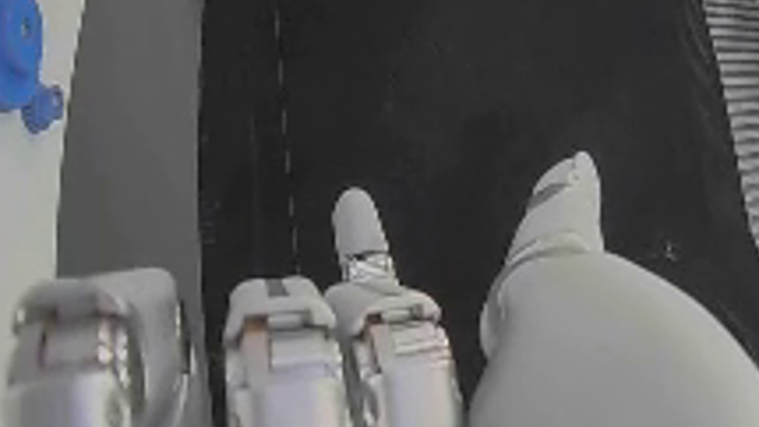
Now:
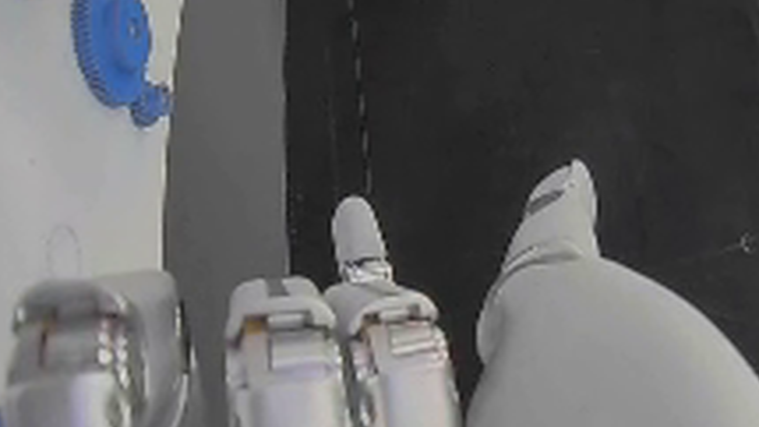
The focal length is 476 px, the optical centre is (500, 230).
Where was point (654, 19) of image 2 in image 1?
[580, 28]
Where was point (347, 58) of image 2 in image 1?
[268, 61]
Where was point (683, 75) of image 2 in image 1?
[607, 85]
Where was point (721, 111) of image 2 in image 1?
[646, 120]
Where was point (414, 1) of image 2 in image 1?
[338, 4]
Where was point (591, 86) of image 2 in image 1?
[515, 94]
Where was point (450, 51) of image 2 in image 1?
[372, 56]
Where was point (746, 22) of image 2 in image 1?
[672, 34]
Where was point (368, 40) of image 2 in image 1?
[290, 43]
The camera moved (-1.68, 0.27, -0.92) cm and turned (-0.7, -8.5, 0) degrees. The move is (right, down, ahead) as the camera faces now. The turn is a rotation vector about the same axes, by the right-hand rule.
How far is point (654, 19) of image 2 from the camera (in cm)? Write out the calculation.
Same point in image 1: (580, 28)
Lens distortion: too large to triangulate
Depth by eye ≈ 111.7 cm
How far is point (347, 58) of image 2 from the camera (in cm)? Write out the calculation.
Same point in image 1: (268, 61)
Lens distortion: too large to triangulate
Depth by eye ≈ 95.4 cm
